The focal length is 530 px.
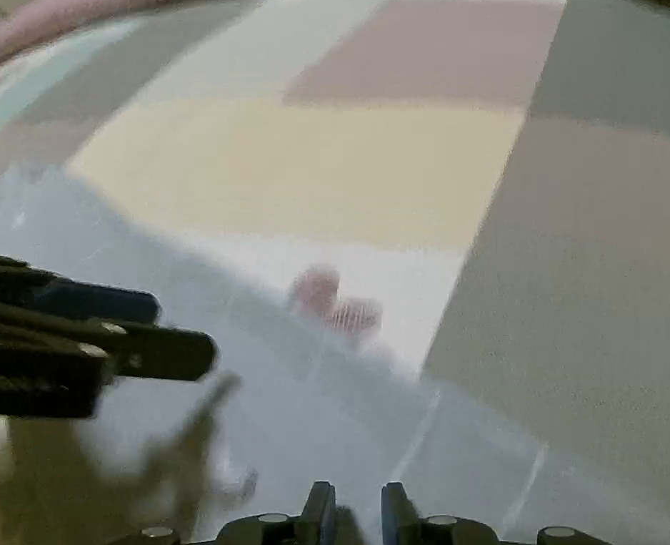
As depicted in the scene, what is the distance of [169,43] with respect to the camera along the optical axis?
538 millimetres

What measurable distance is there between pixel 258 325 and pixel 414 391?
7.3 centimetres

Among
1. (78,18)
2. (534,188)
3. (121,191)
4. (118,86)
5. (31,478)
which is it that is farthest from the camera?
(78,18)

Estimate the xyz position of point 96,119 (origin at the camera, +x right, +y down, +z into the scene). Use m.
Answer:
(-0.214, -0.147, 0.438)

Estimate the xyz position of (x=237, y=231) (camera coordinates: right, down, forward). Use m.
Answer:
(-0.049, -0.021, 0.267)

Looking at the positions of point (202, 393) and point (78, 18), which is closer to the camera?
point (202, 393)

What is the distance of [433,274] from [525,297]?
0.04m

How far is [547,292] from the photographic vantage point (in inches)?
7.68

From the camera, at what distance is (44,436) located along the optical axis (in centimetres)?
20.8

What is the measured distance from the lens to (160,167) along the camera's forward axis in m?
0.34

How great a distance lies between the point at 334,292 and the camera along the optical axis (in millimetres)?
222

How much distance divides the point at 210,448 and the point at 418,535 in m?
0.11

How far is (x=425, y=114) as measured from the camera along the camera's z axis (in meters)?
0.30

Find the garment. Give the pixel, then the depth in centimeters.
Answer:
[305, 398], 18.9 centimeters

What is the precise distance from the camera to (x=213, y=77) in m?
0.42

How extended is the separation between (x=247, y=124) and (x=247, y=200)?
8.7 centimetres

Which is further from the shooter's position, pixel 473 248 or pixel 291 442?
pixel 473 248

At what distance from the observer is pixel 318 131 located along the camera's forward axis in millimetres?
315
